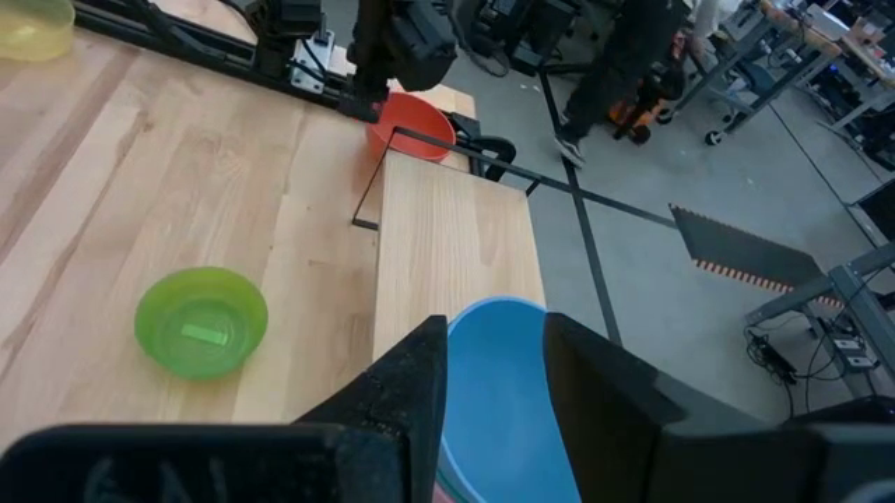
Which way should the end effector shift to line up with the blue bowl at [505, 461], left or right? Right
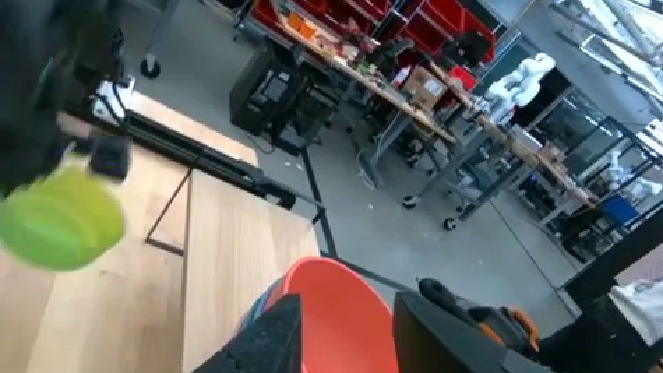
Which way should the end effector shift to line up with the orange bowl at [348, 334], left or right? Right
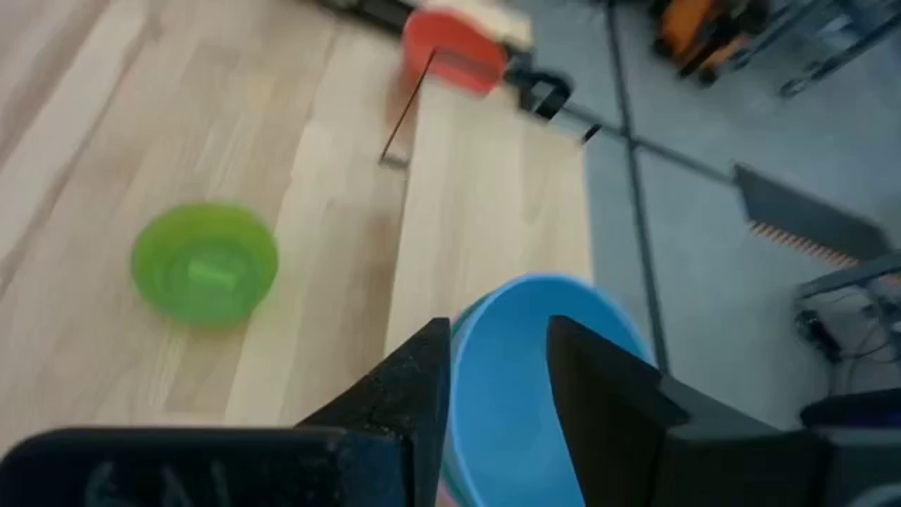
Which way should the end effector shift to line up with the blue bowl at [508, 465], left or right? Right
